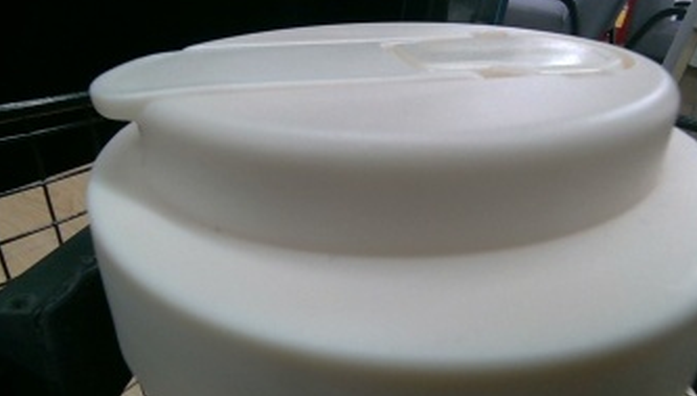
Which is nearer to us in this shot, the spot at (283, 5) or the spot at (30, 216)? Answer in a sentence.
Of the spot at (283, 5) and the spot at (30, 216), the shallower in depth is the spot at (30, 216).
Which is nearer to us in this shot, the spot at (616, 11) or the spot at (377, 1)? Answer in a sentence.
Of the spot at (616, 11) and the spot at (377, 1), the shallower in depth is the spot at (377, 1).
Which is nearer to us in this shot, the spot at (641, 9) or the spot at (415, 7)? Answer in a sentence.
Of the spot at (641, 9) and the spot at (415, 7), the shallower in depth is the spot at (415, 7).
